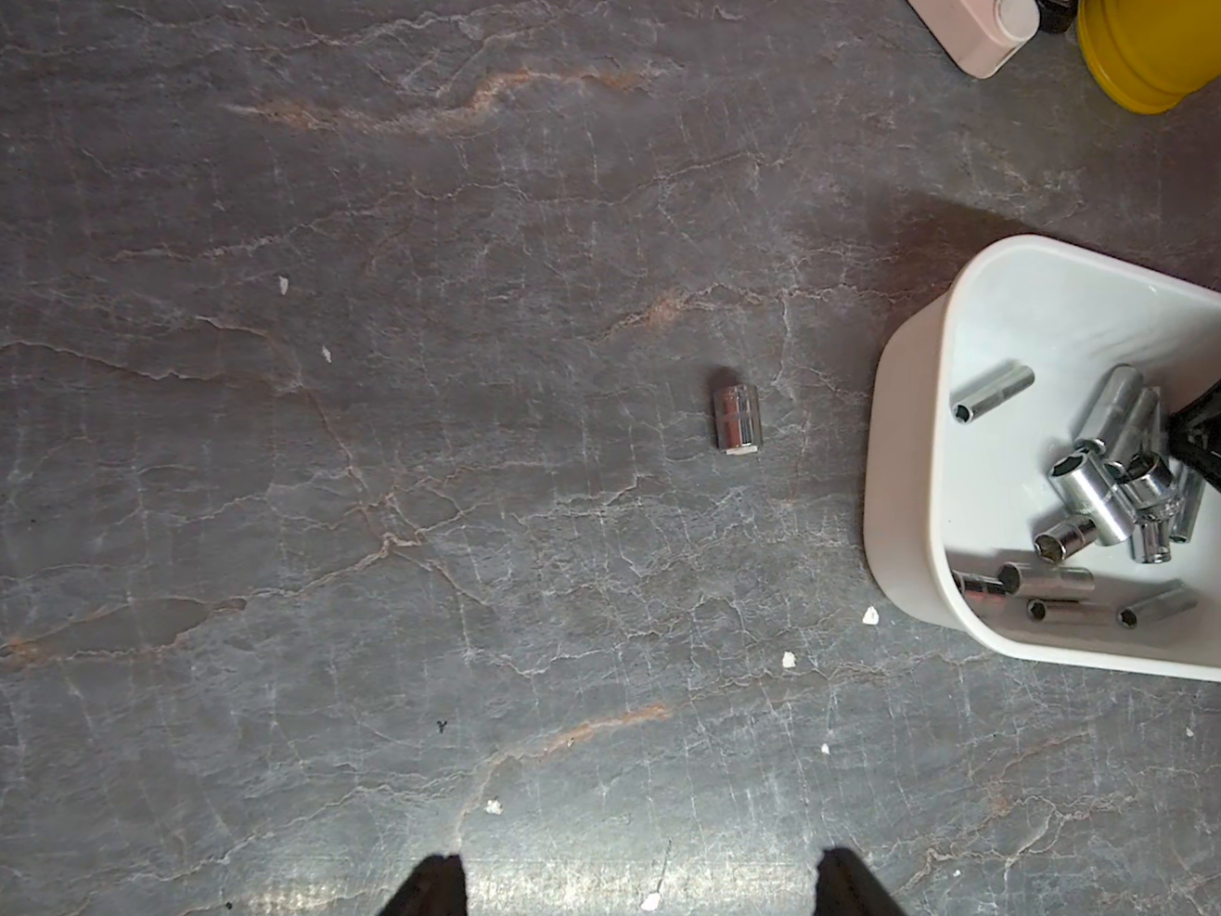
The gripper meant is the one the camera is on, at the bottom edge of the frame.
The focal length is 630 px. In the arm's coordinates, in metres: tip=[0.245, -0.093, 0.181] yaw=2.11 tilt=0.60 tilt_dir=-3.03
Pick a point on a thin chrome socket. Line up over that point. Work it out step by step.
Thin chrome socket: at (1173, 599)
Spot straight below the gripper: (526, 690)
Error right in the picture ≈ 0.348 m
Error up in the picture ≈ 0.029 m
Picture right, in the arm's axes = (cos(yaw), sin(yaw)) = (cos(2.11), sin(2.11)) = (-0.513, 0.858)
Picture up, in the arm's axes = (-sin(yaw), cos(yaw)) = (-0.858, -0.513)
Move = error right × picture right + error up × picture up = 0.348 × (-0.513, 0.858) + 0.029 × (-0.858, -0.513) = (-0.203, 0.284) m
New position = tip + move = (0.245, -0.093) + (-0.203, 0.284) = (0.042, 0.191) m
Length of the move = √((-0.203)² + 0.284²) = 0.349 m
Lined up already (within 0.02 m)? 0.349 ≥ 0.02, so no
